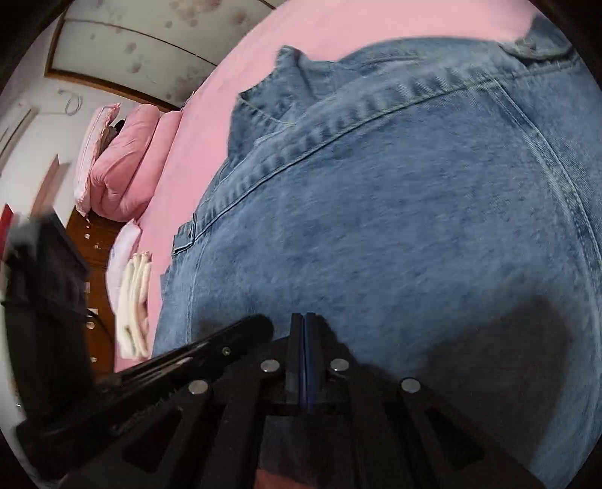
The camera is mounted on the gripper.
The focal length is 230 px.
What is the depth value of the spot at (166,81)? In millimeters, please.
Roughly 1340 mm.
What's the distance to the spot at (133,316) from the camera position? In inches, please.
Estimated at 17.3 in.
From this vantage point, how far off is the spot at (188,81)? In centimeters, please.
About 140.9 cm from the camera.
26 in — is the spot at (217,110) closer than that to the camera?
Yep
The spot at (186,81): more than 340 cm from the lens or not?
Nope
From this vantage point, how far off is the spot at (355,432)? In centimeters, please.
Around 5.0 cm.
